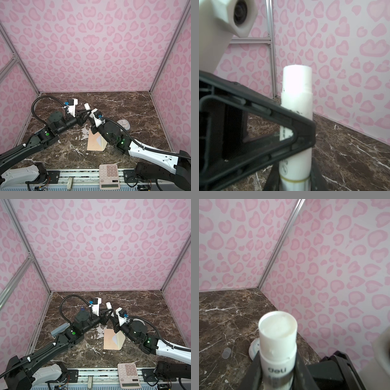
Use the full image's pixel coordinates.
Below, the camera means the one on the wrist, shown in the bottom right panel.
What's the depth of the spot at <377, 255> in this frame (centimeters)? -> It's 58.3 centimeters away.
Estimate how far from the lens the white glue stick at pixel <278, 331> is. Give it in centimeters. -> 6.2 centimeters.
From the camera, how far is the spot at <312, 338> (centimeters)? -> 74.6 centimeters.
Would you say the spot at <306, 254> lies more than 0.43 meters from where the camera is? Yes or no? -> yes
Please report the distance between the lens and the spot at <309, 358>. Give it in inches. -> Looks like 23.7 inches.
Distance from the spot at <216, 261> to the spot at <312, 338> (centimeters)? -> About 71.9 centimeters, straight-line.
